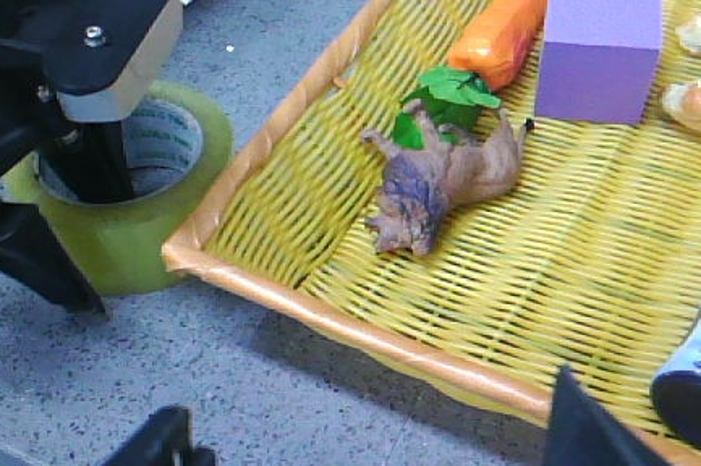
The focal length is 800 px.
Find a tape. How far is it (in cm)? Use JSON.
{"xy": [178, 141], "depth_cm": 43.2}
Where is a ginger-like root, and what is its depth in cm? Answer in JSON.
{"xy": [441, 177], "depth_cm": 39.2}
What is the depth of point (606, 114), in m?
0.46
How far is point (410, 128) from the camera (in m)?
0.42
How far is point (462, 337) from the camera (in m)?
0.37
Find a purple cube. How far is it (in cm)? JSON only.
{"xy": [603, 23], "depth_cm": 42.7}
